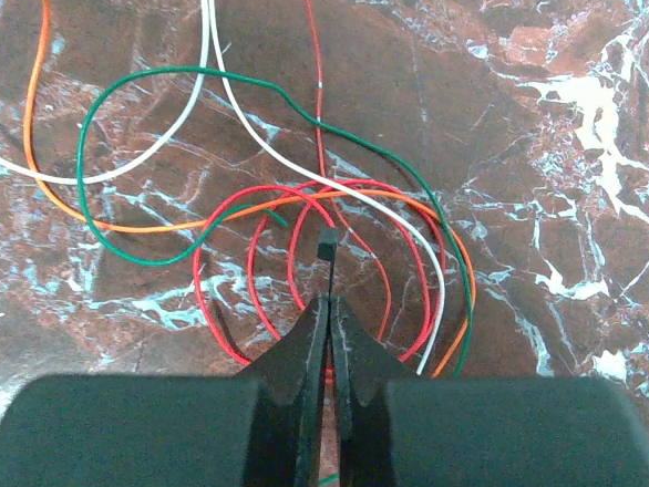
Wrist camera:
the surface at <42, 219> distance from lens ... 15.9 centimetres
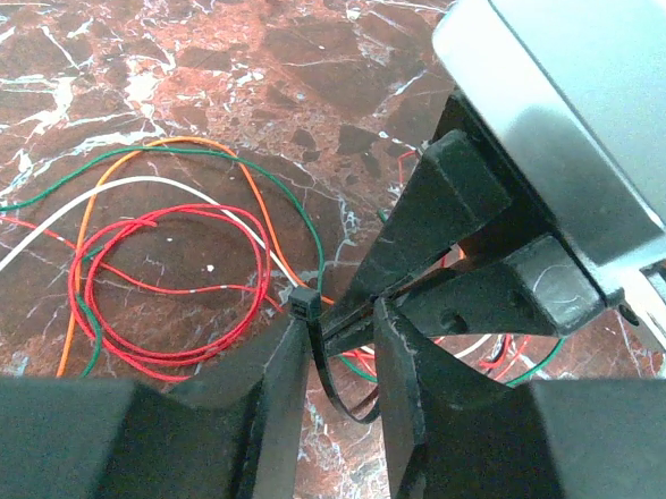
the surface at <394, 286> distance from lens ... 14.4 centimetres
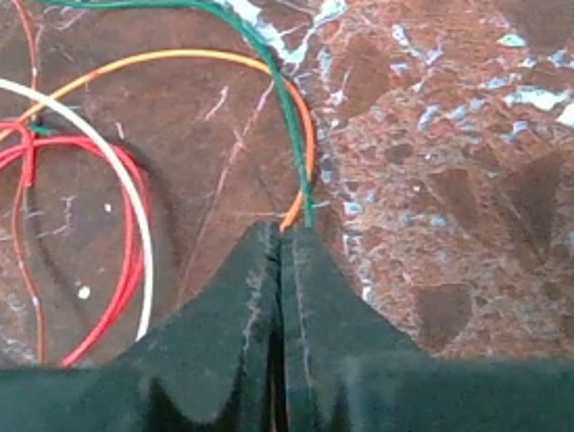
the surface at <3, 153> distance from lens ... 24.9 centimetres
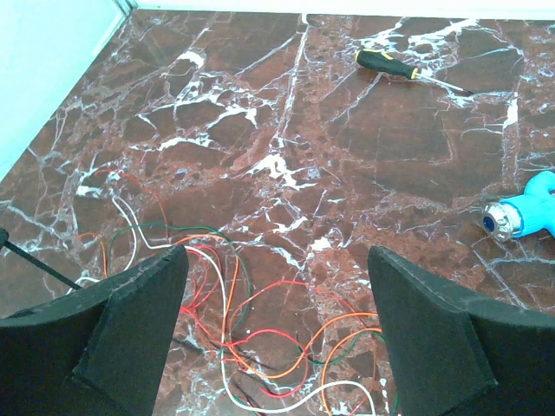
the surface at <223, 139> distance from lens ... 48.5 centimetres
